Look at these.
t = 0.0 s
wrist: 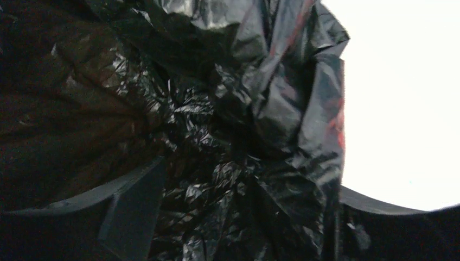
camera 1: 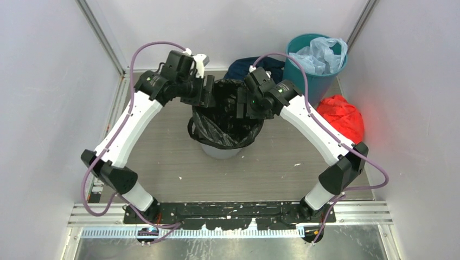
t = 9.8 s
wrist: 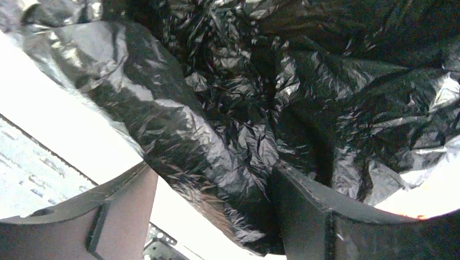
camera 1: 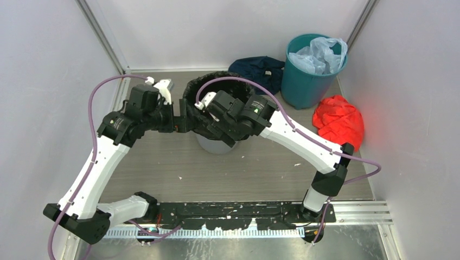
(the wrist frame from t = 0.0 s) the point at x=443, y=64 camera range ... 29.3 centimeters
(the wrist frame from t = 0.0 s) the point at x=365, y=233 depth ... 6.3 centimeters
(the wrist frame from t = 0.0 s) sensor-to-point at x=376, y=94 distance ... 32.0 centimeters
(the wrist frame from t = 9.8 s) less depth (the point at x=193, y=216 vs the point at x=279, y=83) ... the point at x=279, y=83
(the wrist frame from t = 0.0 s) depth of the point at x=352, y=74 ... 31.7 centimeters
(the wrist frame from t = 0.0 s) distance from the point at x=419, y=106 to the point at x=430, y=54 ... 6.5 centimeters
